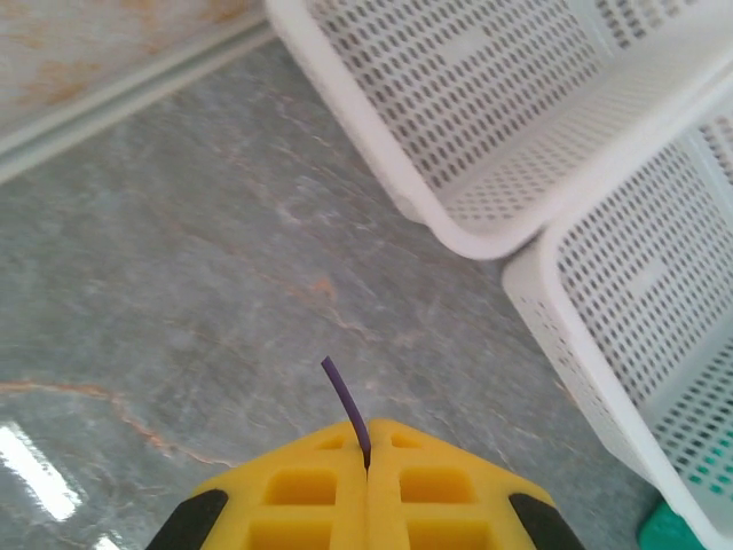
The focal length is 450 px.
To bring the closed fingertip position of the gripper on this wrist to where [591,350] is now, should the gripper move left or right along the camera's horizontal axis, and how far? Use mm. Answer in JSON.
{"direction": "right", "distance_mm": 137}

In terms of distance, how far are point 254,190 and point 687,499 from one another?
0.348m

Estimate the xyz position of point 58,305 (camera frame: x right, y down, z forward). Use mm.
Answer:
(-187, 18, 277)

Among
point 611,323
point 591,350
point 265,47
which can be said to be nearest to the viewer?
point 591,350

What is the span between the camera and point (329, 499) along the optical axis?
72 mm

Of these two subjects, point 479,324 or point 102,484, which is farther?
point 479,324

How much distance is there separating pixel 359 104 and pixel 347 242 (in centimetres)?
12.1

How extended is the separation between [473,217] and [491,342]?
0.387ft

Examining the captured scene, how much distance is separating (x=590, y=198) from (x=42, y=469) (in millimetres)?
372

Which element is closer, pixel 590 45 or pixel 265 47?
pixel 265 47

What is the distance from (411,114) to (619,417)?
10.21 inches

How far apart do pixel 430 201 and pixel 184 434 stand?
0.215 meters

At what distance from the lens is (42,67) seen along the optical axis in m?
0.285

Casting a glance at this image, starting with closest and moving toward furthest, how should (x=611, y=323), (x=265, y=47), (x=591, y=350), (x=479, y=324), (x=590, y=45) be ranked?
(x=591, y=350) → (x=265, y=47) → (x=479, y=324) → (x=611, y=323) → (x=590, y=45)

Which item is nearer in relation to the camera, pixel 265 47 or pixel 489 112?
pixel 265 47

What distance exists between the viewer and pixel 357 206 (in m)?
0.342

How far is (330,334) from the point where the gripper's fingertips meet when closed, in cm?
23.6

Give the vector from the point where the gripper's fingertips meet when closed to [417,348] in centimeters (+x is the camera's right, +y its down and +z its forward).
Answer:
(4.2, 2.1, 25.4)

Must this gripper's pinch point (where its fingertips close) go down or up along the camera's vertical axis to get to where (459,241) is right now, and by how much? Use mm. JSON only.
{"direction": "up", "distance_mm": 54}

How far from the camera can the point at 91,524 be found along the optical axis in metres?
0.272

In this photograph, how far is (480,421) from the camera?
0.359 metres

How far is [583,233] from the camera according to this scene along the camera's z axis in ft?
1.308

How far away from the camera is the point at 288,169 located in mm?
328

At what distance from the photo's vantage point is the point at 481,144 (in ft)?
1.244

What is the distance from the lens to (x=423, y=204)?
0.799ft

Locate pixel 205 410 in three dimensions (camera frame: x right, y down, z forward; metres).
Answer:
(-0.103, 0.089, 0.298)

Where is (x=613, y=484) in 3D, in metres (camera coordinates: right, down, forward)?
(0.223, 0.184, 0.395)
